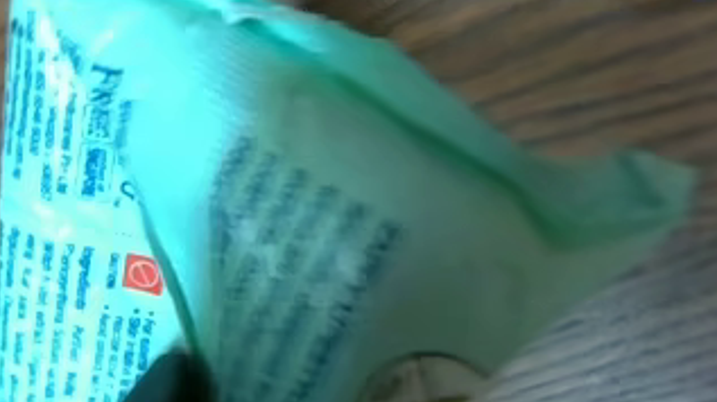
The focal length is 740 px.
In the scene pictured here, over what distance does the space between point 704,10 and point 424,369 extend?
0.118 meters

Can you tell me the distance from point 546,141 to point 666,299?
0.154 feet

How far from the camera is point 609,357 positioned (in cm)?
19.2

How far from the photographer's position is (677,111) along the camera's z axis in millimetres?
168

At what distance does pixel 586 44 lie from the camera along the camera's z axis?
16.7 centimetres

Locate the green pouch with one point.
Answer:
(247, 220)

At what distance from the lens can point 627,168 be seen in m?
0.175

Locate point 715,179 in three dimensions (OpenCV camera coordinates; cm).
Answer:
(7.9, -0.5, 17.1)

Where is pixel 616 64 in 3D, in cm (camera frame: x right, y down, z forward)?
(5.7, -3.1, 16.8)

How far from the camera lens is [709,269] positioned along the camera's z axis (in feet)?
0.586

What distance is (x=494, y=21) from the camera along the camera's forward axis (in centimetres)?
17.0

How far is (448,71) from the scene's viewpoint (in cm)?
17.7

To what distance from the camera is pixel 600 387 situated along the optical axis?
0.639 ft

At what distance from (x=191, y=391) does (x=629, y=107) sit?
0.123 m
